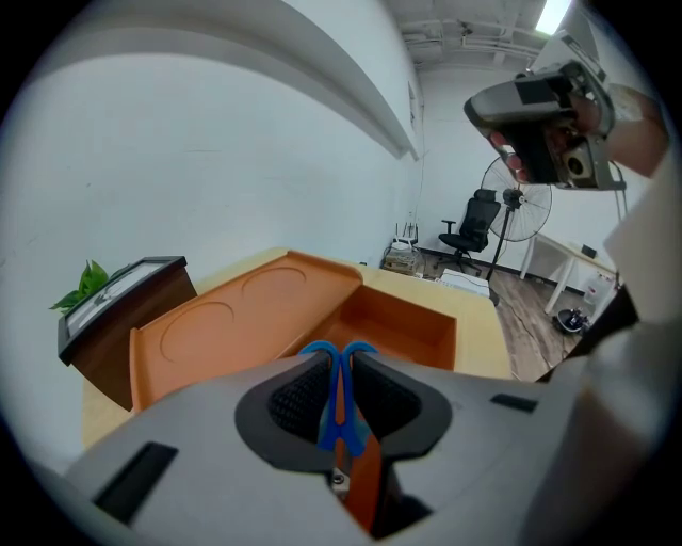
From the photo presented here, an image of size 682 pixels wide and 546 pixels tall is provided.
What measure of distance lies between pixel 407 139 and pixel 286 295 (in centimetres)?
193.9

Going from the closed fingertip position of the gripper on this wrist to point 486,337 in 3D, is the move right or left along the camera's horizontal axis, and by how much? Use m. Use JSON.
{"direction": "right", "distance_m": 0.212}

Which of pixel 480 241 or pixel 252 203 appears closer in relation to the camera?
pixel 252 203

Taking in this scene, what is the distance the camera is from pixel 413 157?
6.366 feet

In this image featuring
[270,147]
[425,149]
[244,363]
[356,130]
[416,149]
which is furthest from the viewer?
[425,149]

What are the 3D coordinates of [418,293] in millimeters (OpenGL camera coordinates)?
(148, -39, -292)

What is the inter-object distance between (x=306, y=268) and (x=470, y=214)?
2715 millimetres

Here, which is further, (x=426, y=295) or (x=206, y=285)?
(x=206, y=285)

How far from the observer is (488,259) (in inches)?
79.54

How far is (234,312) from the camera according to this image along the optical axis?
144mm

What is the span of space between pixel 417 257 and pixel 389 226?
0.477 metres

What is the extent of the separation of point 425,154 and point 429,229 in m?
1.239

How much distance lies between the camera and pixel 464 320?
22.2 cm

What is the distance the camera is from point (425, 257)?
8.008ft

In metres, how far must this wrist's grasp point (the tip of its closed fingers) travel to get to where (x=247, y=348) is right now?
0.085

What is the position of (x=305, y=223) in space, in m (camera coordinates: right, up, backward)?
(-0.148, 0.205, -0.629)

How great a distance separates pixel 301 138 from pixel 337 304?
0.642 m

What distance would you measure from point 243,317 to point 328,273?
0.386ft

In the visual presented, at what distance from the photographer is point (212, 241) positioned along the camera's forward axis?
34.3 centimetres

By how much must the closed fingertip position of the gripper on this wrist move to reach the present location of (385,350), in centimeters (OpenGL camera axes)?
(4.6, -4.2, -7.4)

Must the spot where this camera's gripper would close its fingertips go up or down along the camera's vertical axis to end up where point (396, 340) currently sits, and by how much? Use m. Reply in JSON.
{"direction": "down", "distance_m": 0.034}

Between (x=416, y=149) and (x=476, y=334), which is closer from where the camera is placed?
(x=476, y=334)

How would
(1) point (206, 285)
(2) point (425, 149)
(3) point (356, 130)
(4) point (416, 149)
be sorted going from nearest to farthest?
1. (1) point (206, 285)
2. (3) point (356, 130)
3. (4) point (416, 149)
4. (2) point (425, 149)

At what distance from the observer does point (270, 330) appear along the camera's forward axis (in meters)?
0.131

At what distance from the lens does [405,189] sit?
2.156 meters

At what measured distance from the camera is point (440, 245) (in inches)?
95.25

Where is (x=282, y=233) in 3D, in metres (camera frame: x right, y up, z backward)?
(-0.209, 0.145, -0.543)
